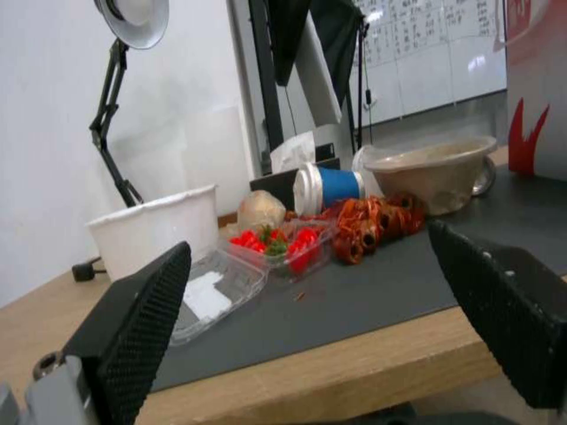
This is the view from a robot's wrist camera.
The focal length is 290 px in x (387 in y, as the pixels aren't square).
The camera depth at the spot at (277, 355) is 20.8 centimeters.
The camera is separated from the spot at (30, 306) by 51.5 centimeters.
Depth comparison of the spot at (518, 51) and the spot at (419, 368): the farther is the spot at (518, 51).
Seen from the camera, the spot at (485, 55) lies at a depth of 256.8 centimeters.
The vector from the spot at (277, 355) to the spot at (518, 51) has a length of 51.4 centimeters.
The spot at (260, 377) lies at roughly 19.4 centimeters from the camera.
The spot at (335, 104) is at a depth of 128.0 centimeters.
